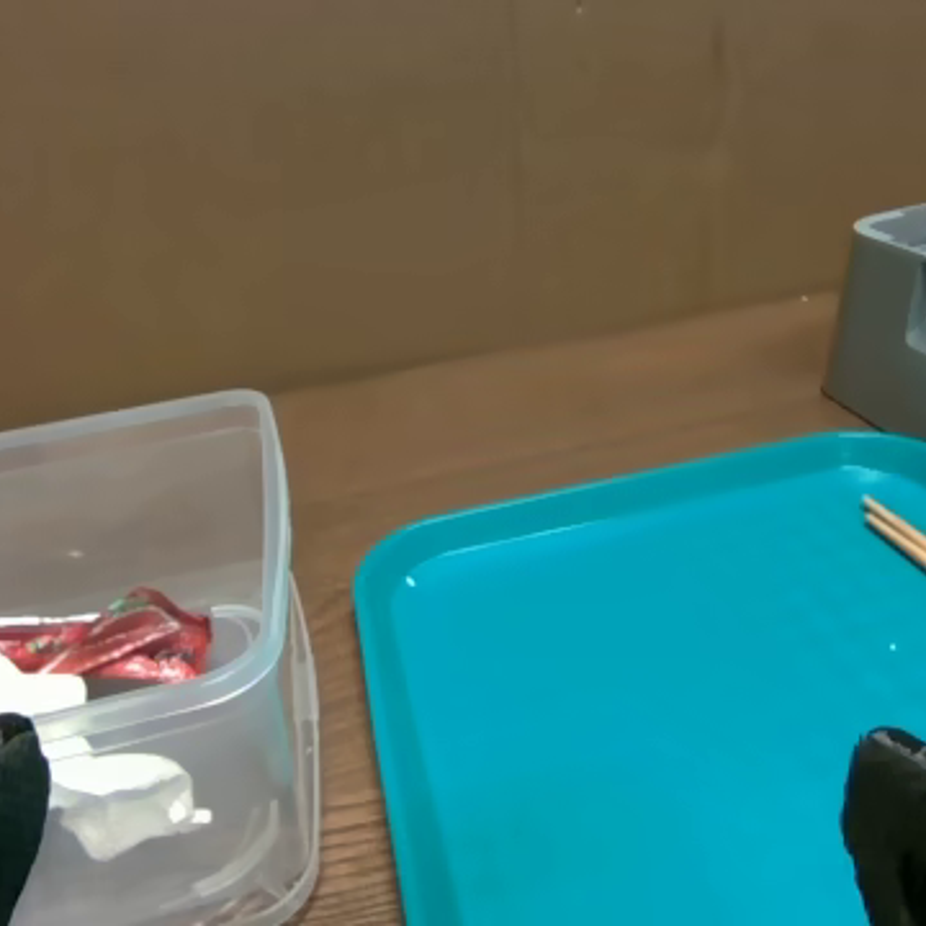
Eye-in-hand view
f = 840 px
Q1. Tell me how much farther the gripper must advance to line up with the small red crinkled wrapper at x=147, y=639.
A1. 195 mm.

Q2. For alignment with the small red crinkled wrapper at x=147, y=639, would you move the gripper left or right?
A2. Left.

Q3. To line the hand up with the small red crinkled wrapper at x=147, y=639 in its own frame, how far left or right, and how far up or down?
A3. Left: 119 mm and down: 134 mm.

